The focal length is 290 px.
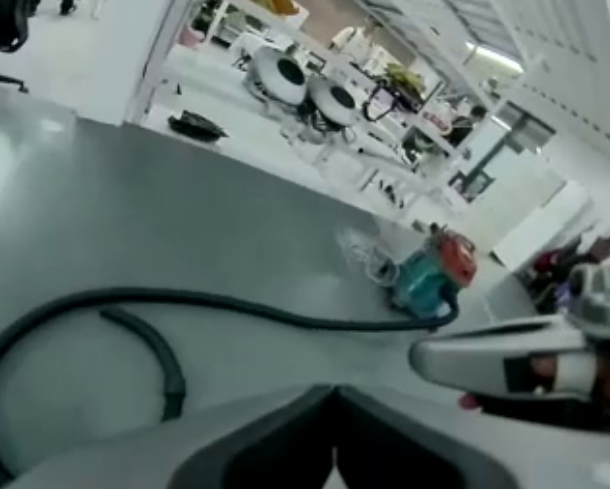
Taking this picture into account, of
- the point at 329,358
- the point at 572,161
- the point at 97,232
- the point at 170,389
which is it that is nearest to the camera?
the point at 170,389

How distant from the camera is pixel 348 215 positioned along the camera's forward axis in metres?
1.830

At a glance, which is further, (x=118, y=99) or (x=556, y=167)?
(x=556, y=167)

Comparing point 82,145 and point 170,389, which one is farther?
point 82,145

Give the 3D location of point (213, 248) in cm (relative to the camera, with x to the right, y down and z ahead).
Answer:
(-32.5, 1.4, 101.3)

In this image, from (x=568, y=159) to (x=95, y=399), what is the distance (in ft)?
19.418

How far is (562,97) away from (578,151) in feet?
3.057

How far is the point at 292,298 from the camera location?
105.6 cm

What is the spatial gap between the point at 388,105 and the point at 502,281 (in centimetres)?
292.9

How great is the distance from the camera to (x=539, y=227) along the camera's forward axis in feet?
11.710

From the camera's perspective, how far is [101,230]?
0.795 m

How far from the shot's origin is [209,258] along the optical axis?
3.190 ft

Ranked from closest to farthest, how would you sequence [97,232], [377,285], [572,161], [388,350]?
1. [97,232]
2. [388,350]
3. [377,285]
4. [572,161]

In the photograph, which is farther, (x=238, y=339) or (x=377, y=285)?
(x=377, y=285)

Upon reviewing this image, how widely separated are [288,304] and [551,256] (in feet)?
14.171

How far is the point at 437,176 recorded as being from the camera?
205.1 cm

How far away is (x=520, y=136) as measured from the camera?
459.8cm

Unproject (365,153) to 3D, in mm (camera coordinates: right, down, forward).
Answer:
(376, -570, 1740)

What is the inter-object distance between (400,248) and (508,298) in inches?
75.74

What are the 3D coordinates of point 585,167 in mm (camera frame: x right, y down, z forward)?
(4416, -1231, 3337)

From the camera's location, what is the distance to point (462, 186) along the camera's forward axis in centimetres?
533.7

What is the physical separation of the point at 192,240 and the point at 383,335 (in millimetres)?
851

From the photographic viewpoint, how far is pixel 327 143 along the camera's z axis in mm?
1583
